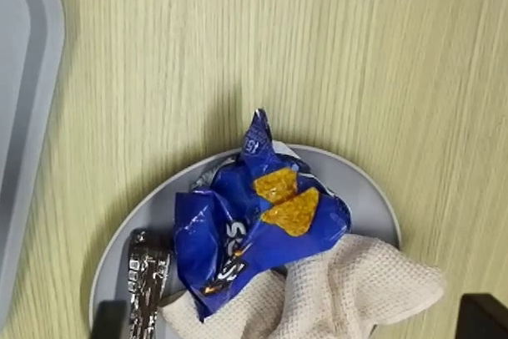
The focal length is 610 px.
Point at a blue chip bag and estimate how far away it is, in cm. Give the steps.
Location: (259, 219)
Edges: (180, 278), (308, 167)
Apparent size = sqrt((308 - 180)**2 + (278 - 167)**2) = 169 px
Real size ~ 11.8 cm
Depth = focal length * real size / apparent size = 610 * 11.8 / 169 = 42.6 cm
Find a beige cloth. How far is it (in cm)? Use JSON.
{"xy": [285, 336], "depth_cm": 45.9}
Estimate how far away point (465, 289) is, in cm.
57.5
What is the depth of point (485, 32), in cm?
44.6
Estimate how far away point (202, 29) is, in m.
0.397
